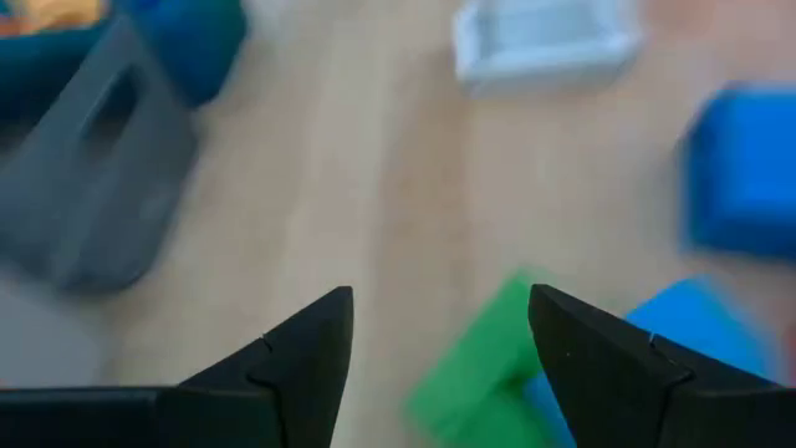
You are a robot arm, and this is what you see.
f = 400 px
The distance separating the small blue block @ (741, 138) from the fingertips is 0.139 m.
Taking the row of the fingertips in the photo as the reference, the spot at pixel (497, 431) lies below it.
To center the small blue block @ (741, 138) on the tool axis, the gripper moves 0.120 m right and 0.035 m up.
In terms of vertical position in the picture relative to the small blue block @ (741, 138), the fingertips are further down.
